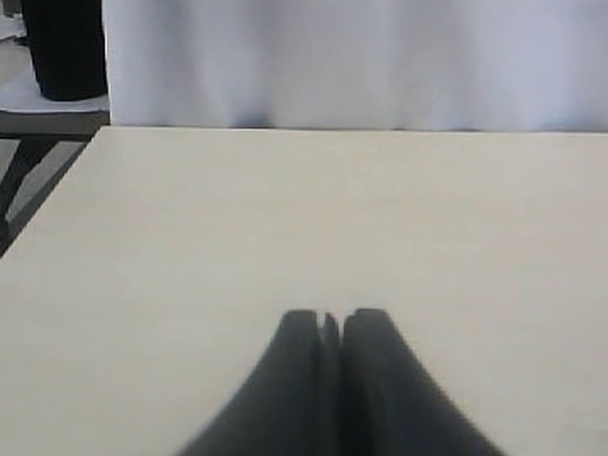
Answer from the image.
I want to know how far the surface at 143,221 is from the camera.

0.567 m

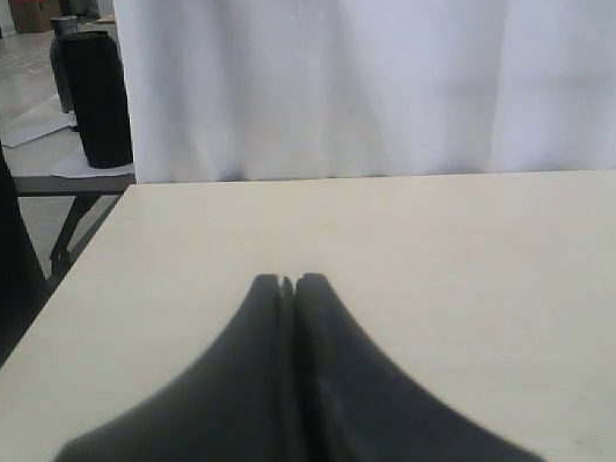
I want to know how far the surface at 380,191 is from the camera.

0.652 m

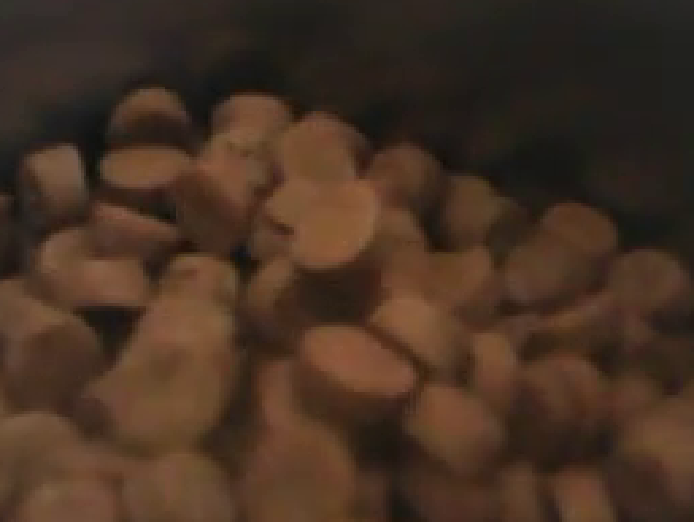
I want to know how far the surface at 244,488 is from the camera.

0.086 m

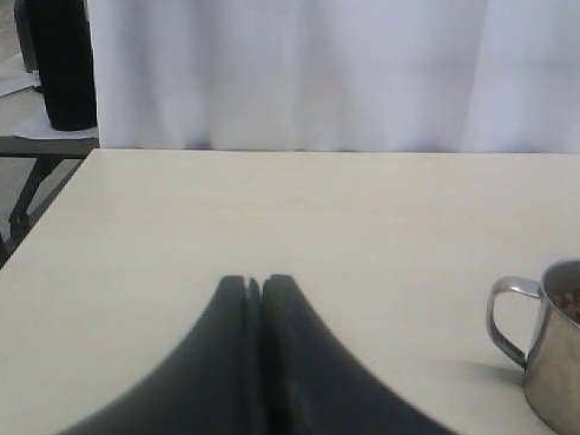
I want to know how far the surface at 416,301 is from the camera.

0.451 m

